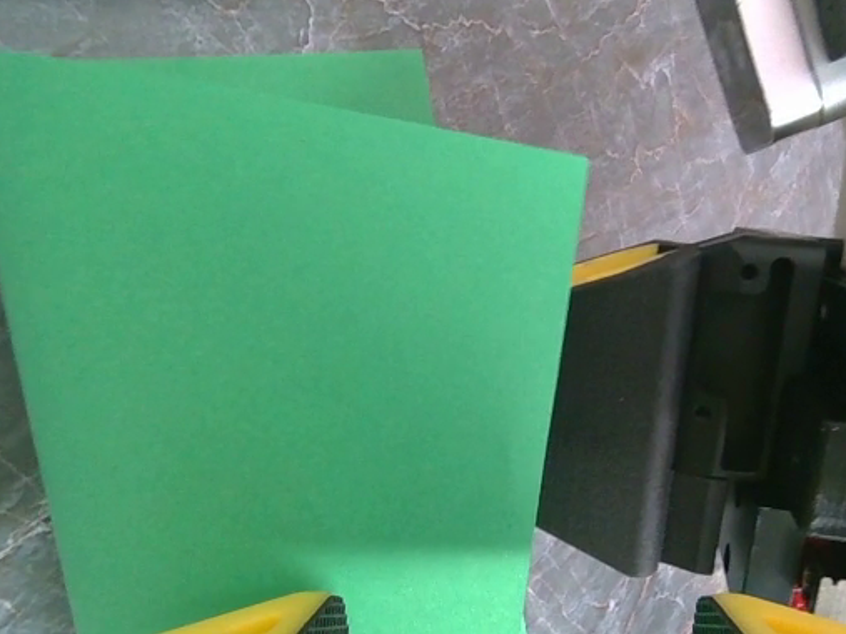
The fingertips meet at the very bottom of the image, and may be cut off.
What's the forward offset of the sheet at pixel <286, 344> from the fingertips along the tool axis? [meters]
Close to 0.007 meters.

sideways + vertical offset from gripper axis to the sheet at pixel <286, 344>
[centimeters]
Shift 3.0 centimeters to the left and 4.0 centimeters up.

